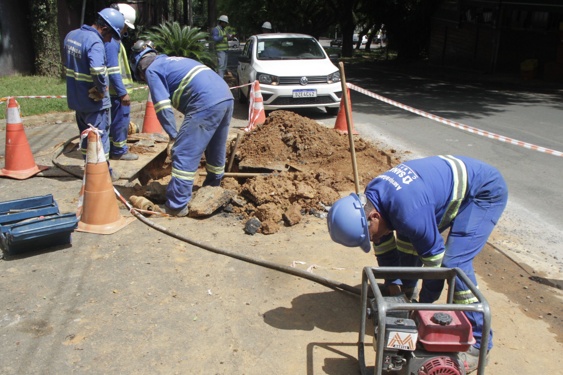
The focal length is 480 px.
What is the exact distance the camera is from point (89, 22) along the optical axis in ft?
53.3

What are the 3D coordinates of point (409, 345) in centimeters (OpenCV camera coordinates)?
(66, 81, 246)

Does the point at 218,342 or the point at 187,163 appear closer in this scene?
the point at 218,342

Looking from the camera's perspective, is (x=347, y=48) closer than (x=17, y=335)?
No

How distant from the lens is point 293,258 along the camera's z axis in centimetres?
432

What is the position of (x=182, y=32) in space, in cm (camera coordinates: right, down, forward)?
(-302, -473, 1466)

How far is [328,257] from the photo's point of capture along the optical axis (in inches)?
171

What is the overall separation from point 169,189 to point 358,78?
49.0 ft

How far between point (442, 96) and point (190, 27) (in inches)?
328

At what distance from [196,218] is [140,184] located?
5.57ft

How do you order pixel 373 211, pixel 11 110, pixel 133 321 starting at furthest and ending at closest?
pixel 11 110
pixel 133 321
pixel 373 211

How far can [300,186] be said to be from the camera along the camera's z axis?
5.47m

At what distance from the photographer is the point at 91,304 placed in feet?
11.4

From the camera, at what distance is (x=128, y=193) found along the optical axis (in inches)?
228

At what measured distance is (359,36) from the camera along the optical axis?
38.4 meters

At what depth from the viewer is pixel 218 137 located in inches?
211

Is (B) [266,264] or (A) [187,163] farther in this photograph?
(A) [187,163]

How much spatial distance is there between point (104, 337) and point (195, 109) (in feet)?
8.41

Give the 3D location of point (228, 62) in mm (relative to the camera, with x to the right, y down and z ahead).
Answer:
(-3244, -7662, 29353)

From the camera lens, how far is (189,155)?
495 centimetres

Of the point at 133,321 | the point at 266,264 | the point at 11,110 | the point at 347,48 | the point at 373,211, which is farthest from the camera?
the point at 347,48

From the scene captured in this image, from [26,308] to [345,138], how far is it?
16.7 ft

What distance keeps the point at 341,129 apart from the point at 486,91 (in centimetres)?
840
